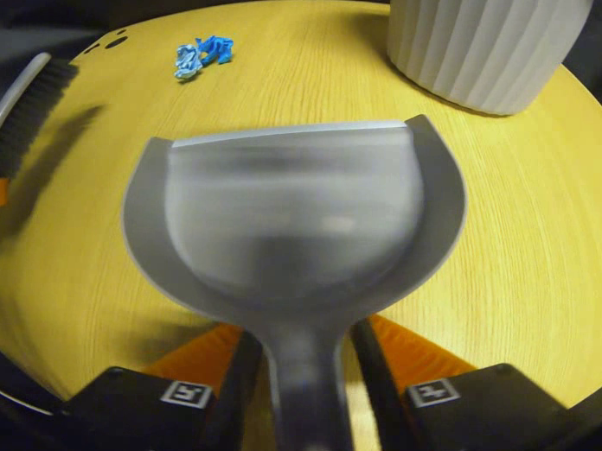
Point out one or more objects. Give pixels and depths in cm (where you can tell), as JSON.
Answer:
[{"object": "grey dustpan", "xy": [294, 210], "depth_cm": 17.6}, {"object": "bin", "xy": [485, 13]}]

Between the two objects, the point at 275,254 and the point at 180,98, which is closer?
the point at 275,254

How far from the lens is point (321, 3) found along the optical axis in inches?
14.13

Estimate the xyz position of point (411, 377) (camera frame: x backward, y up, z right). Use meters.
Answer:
(-0.083, -0.066, 0.040)

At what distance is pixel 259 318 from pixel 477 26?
277mm

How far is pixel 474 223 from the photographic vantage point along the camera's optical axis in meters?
0.164

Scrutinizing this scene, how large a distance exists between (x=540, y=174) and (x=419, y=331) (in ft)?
0.630

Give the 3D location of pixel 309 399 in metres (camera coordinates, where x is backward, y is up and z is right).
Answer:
(-0.104, -0.091, 0.003)

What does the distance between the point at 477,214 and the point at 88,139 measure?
1.240 feet

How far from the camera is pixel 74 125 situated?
0.243 m

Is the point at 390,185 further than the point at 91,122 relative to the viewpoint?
No

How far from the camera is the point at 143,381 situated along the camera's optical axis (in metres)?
0.070

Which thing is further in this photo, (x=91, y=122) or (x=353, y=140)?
(x=91, y=122)

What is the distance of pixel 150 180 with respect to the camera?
173mm

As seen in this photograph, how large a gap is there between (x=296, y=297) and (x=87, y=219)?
18.5 cm

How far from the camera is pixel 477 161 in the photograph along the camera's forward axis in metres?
0.187

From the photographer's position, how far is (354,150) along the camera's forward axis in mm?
181

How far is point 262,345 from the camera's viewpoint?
12.0cm
